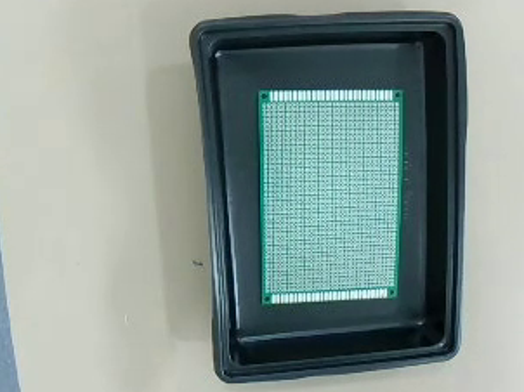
(1) To tow the shallow black plastic tray seen at (403, 49) further from the centre of the photo, which side of it should the rope be tied to, right or left?
Solution: Right
(2) Would the shallow black plastic tray seen at (403, 49) get closer to the centre if the camera's view shifted left?
Solution: No
